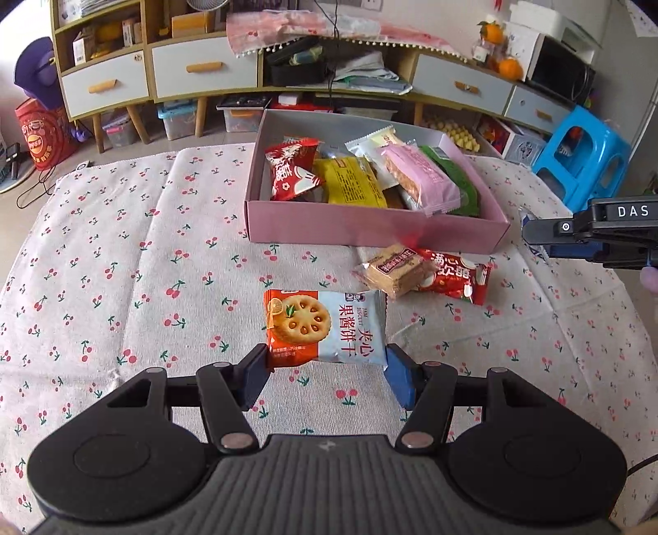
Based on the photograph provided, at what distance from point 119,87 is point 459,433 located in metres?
1.233

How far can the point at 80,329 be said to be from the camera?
18.6 cm

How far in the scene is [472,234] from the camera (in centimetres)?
26.7

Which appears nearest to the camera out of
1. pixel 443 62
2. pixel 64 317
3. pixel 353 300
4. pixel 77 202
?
pixel 353 300

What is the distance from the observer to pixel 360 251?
0.268 m

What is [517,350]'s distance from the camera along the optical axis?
223 millimetres

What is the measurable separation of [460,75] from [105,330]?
49.84 inches

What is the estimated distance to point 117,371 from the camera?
6.80 inches

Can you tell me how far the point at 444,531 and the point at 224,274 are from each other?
8.98 inches

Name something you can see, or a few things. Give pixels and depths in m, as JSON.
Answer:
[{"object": "red pack", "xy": [457, 278], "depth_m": 0.232}, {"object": "cracker pack", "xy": [395, 268], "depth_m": 0.227}, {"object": "cherry cloth", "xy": [123, 268], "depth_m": 0.226}, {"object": "pink box", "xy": [370, 229], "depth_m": 0.254}, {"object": "biscuit pack", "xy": [325, 327], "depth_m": 0.139}]

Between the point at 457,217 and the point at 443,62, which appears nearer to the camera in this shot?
the point at 457,217

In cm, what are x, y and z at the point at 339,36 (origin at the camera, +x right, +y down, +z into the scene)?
(4.2, -78.6, 75.7)

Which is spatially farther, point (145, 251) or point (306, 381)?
point (145, 251)

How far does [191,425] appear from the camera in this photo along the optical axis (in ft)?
0.530

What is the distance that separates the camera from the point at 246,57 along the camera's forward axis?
30.23 inches

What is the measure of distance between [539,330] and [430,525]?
0.276 meters

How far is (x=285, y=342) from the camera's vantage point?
0.440ft

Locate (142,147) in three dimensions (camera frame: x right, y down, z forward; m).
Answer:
(-0.700, -0.506, 0.937)
